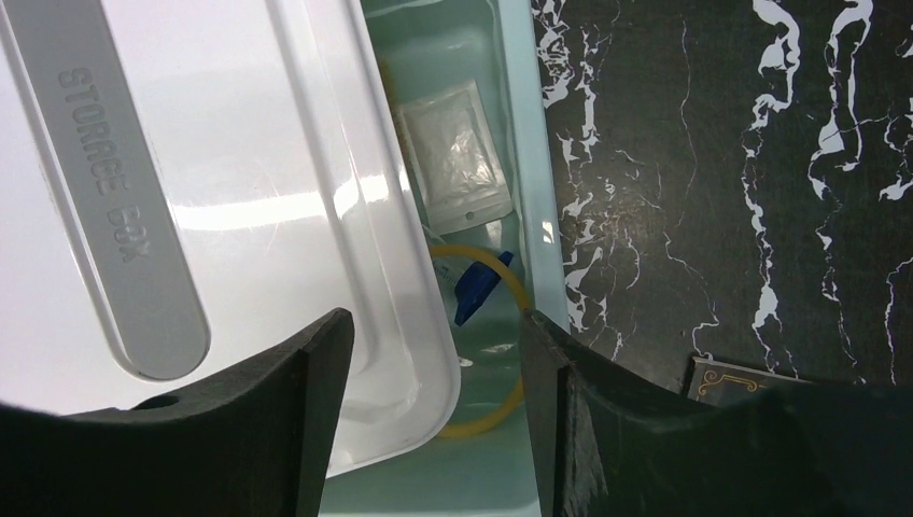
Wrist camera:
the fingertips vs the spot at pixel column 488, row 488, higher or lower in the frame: higher
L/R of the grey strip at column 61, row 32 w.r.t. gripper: left
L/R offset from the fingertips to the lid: 9 centimetres left
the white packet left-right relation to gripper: right
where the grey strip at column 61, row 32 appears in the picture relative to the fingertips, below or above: above
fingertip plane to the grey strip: 11 centimetres
